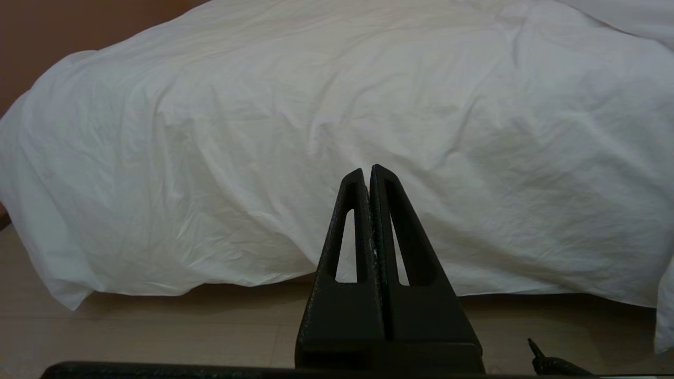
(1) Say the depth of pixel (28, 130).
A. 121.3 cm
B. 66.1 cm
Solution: B.
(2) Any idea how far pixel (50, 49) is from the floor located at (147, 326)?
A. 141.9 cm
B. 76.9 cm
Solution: A.
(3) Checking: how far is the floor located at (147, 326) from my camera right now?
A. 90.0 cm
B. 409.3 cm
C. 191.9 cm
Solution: A.
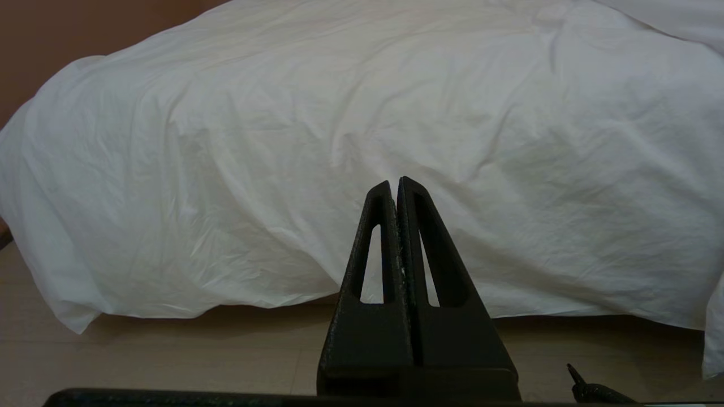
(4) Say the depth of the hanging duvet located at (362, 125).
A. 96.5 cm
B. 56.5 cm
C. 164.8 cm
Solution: B.
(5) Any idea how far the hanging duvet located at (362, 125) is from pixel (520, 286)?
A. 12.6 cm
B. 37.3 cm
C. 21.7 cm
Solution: B.
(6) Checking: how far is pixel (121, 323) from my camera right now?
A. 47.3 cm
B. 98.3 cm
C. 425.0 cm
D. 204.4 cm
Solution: B.
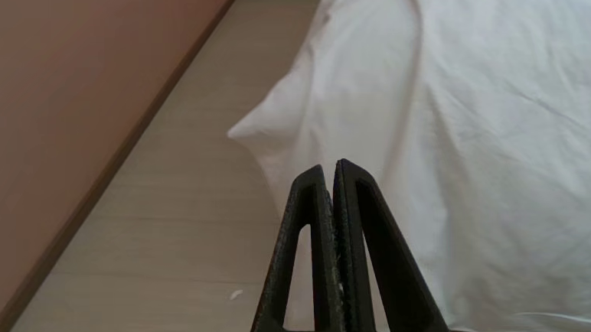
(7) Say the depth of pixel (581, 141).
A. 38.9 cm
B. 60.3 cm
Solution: B.
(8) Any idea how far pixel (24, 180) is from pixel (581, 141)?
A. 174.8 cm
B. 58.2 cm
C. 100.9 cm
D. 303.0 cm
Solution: C.
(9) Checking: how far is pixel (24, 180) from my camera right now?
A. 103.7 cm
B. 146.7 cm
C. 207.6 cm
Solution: A.
